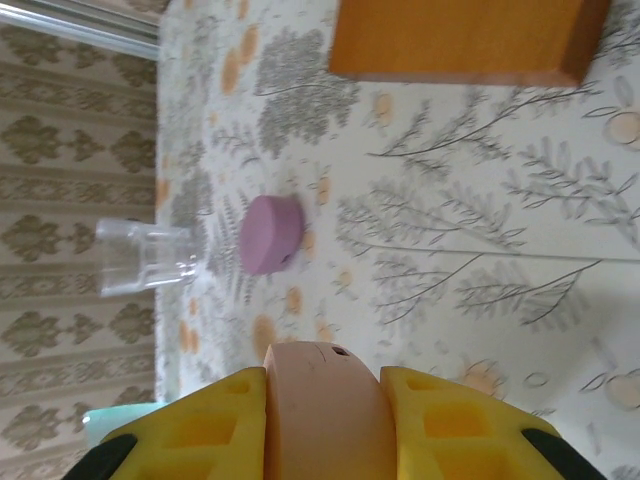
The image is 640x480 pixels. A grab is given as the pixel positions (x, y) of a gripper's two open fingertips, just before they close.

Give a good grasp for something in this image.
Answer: [[266, 194], [301, 273]]

